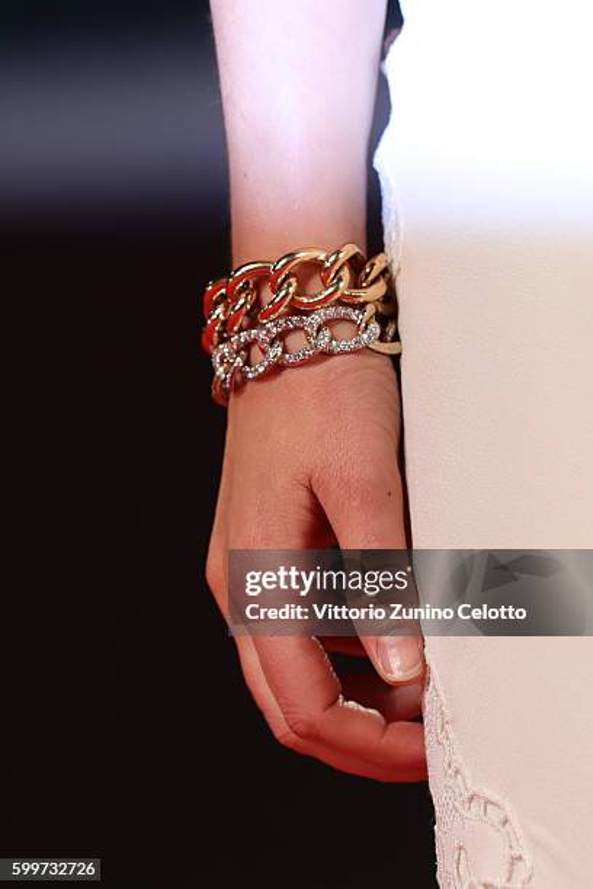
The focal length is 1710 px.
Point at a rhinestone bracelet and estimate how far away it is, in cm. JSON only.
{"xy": [276, 344], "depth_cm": 55.8}
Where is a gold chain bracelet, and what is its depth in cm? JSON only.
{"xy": [291, 297], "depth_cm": 55.4}
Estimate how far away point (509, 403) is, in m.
0.460
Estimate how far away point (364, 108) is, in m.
0.568
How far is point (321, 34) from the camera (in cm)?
55.8
